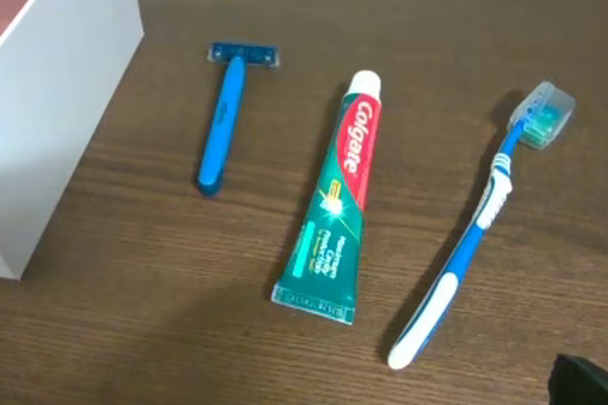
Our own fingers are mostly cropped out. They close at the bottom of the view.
Q: Move the jaws to point at the blue razor at pixel x=241, y=54: how far each way? I need it in m.
A: left: 0.009 m and up: 0.004 m
Q: Depth to the blue razor at pixel x=241, y=54, please. I need it in m.
A: approx. 0.340 m
Q: Where's the toothpaste tube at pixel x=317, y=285 relative to the claw, left or right?
A: right
Q: With respect to the gripper, is the toothbrush at pixel x=543, y=112 located on the left or on the right?
A: right
Q: How much does the wrist need to advance for the fingertips to be even with the toothpaste tube? I need it in m.
A: approx. 0.125 m
Q: Distance the end effector must still advance to come level with the toothbrush at pixel x=543, y=112? I need it in m.
A: approx. 0.215 m
